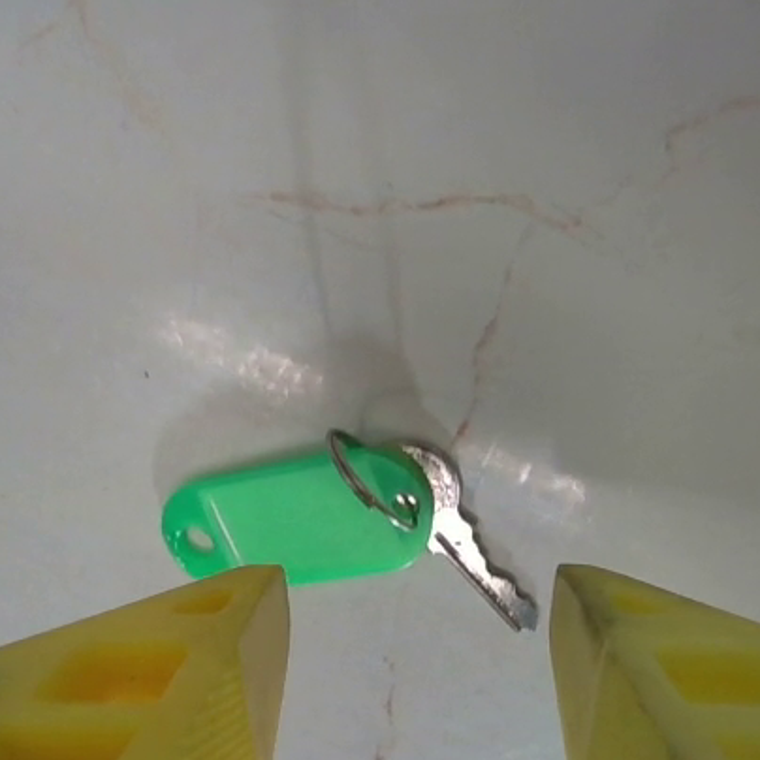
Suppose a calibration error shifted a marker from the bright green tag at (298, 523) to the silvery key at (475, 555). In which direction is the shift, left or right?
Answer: Right
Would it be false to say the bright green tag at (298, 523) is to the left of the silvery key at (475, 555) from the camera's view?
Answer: No
